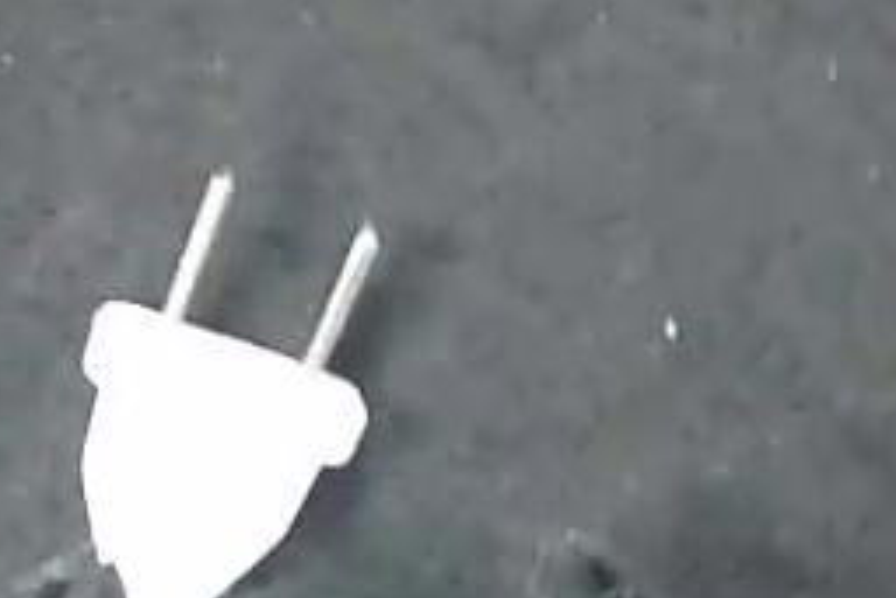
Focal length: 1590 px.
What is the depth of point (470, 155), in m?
0.143
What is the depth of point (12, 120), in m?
0.142
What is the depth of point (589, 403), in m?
0.146
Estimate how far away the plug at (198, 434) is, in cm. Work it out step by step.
True span ≈ 2.4 cm
Edge pixels: (86, 347), (299, 512)
Span in pixels = sqrt((299 - 86)^2 + (512 - 347)^2) = 269 px
Distance from the camera = focal length * true span / span in pixels = 1590 * 2.4 / 269 = 14.2 cm
